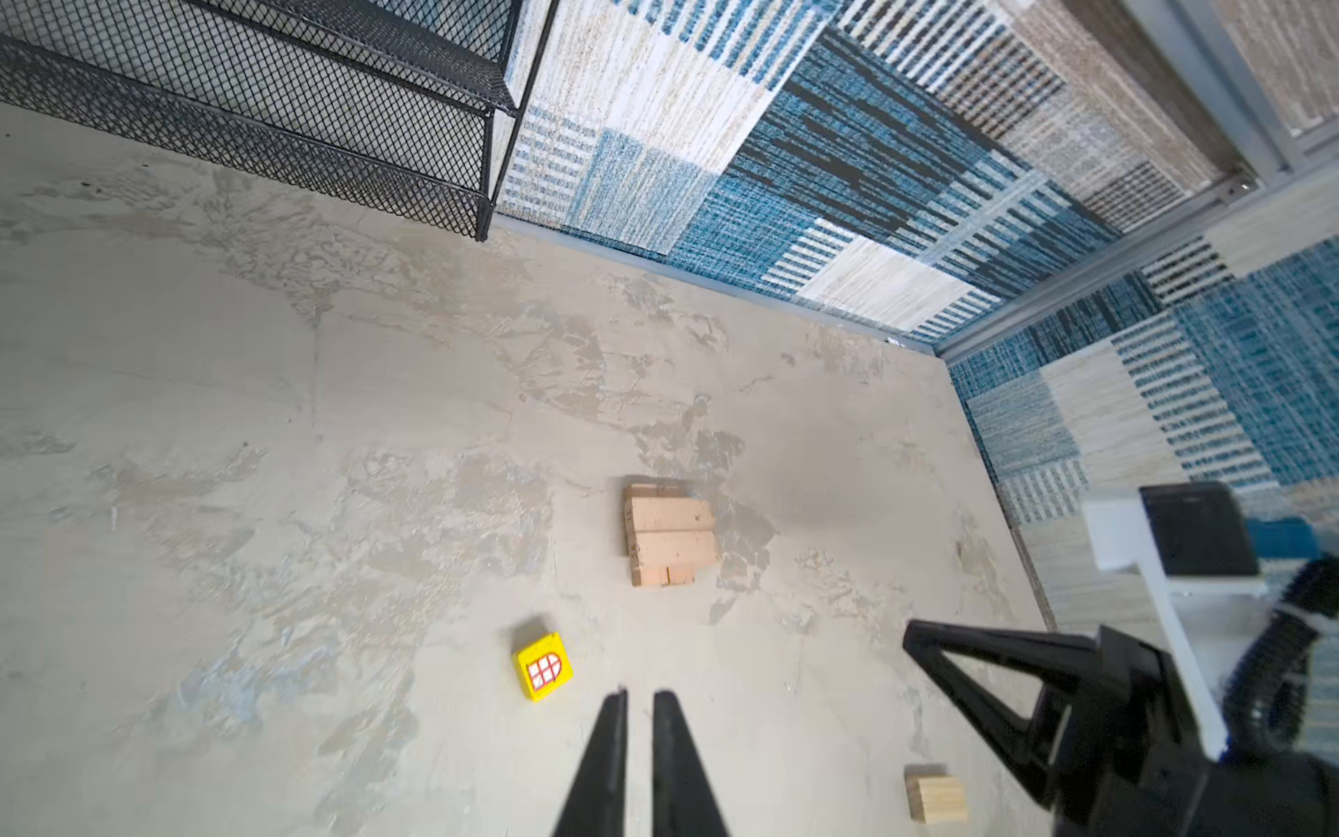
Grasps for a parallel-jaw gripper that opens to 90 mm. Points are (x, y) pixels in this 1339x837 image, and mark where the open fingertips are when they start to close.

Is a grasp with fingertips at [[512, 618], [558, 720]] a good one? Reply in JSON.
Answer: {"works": true}

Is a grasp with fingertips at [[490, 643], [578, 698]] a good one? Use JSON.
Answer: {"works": true}

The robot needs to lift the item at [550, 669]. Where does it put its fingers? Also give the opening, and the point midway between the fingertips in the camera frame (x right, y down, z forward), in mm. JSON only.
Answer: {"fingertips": [[501, 690], [572, 644]], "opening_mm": 52, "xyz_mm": [-70, 165, 315]}

